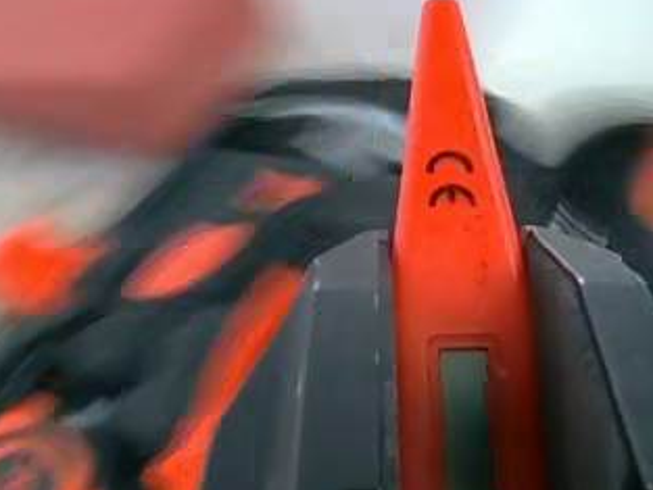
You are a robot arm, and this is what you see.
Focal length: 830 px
camera distance: the surface at (184, 307) less than the surface at (449, 245)? Return a boolean.
False
camera distance: the surface at (372, 111) less than the surface at (629, 411)? Return a boolean.
False
Depth of the surface at (195, 270) from the viewer?
12.0 inches.
quick q: the surface at (276, 217) under 5 inches from the cam? Return a boolean.
False
Say the depth of the surface at (113, 234).
13.4 inches.
